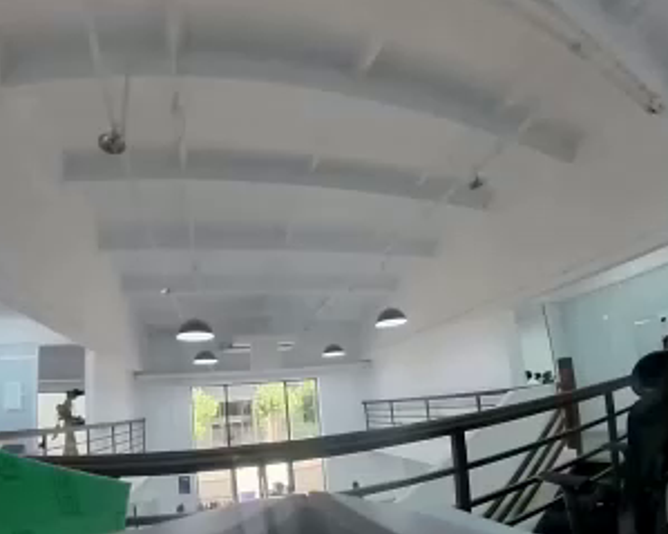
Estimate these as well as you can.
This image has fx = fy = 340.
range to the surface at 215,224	485.0cm
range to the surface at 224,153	362.0cm
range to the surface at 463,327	559.9cm
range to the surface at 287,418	664.3cm
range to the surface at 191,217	416.0cm
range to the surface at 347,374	729.3cm
